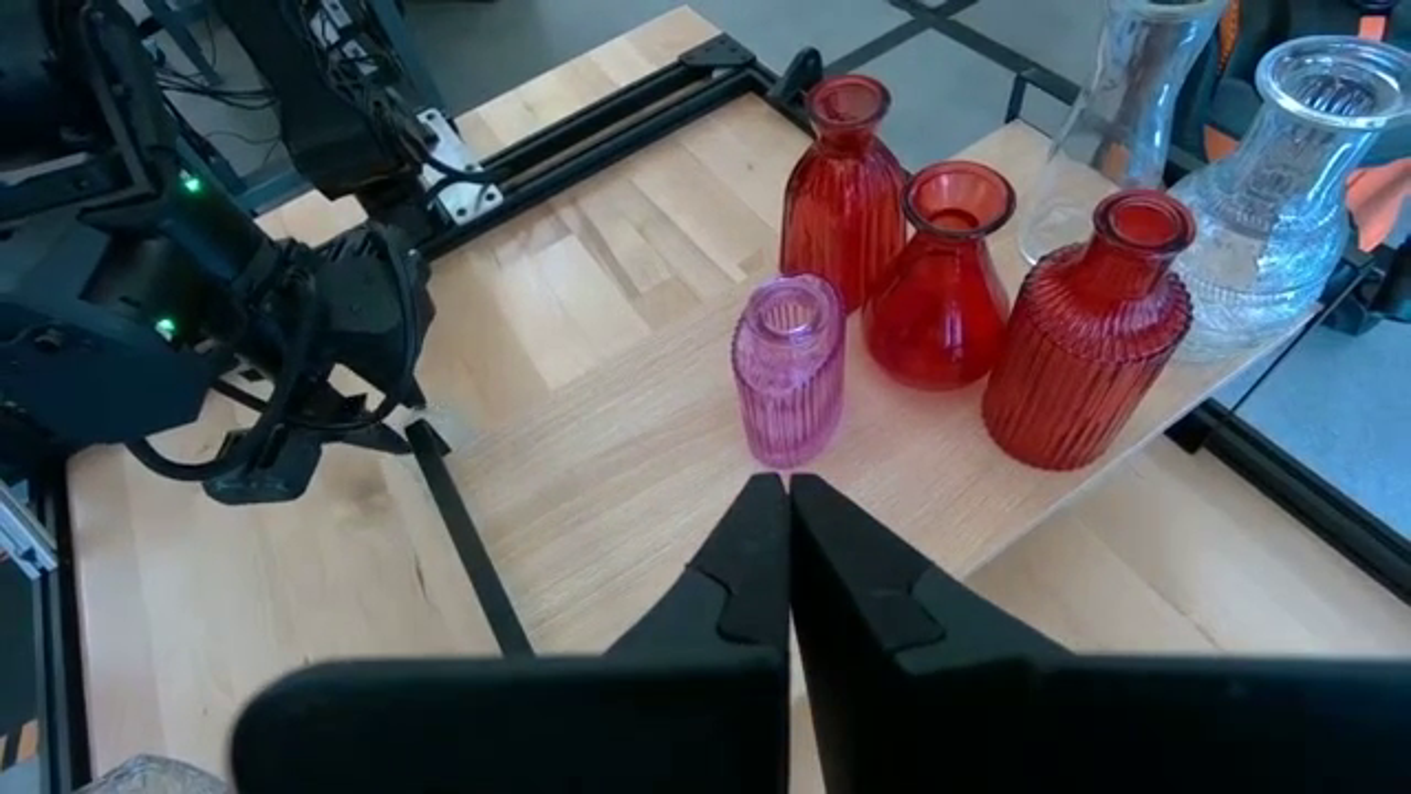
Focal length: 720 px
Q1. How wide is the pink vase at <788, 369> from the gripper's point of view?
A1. About 1.9 in across.

